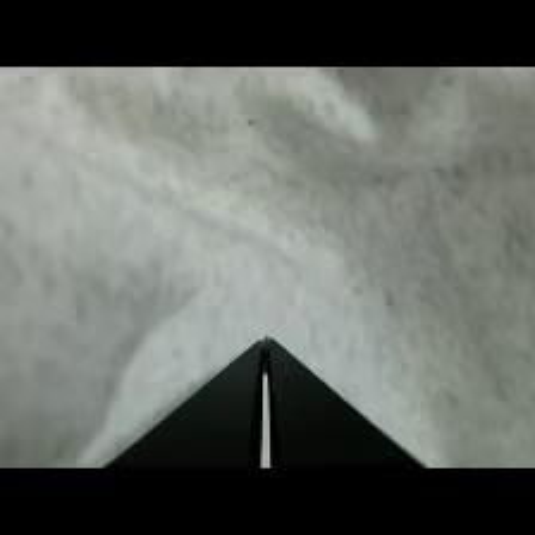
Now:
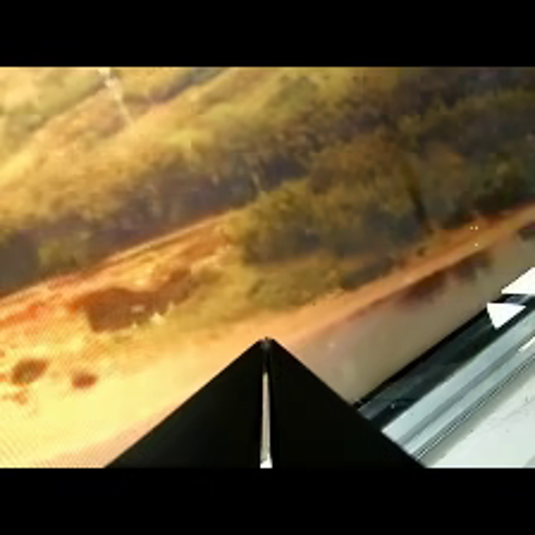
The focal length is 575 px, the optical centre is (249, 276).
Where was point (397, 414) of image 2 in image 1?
out of view
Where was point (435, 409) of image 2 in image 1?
out of view
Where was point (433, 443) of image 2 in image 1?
out of view
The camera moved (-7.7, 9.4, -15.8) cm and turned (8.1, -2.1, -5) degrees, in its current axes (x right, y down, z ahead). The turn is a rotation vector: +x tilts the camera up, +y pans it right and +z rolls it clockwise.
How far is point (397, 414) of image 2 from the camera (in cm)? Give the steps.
Match in image 1: out of view, so can't triangulate
Depth by eye ≈ 41.5 cm
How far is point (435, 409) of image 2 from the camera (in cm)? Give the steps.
Match in image 1: out of view, so can't triangulate
Depth by eye ≈ 43.3 cm
